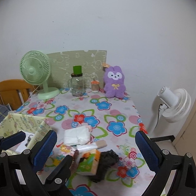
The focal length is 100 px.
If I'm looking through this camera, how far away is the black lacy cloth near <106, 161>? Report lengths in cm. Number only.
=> 20.9
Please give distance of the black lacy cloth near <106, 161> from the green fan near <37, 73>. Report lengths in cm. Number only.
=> 52.4
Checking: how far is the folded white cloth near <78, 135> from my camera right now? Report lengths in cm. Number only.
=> 28.5
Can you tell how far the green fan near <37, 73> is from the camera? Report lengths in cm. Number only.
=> 44.7
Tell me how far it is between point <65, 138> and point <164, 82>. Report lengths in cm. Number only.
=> 82.4
